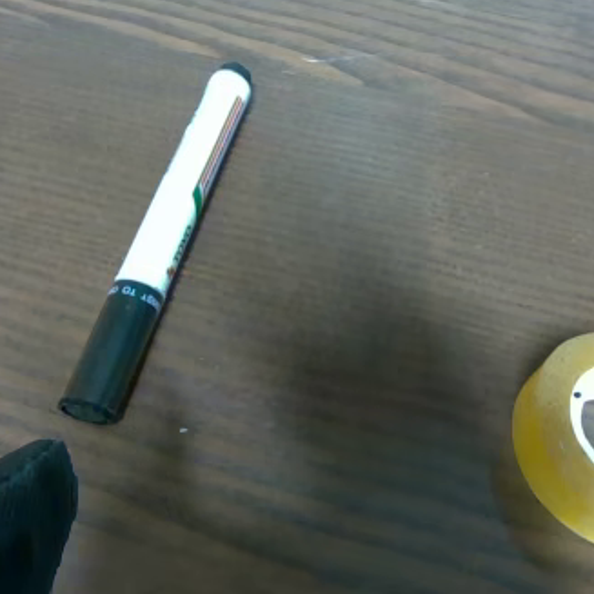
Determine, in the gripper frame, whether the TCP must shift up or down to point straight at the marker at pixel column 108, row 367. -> down
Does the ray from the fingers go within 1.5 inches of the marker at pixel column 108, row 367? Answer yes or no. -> no
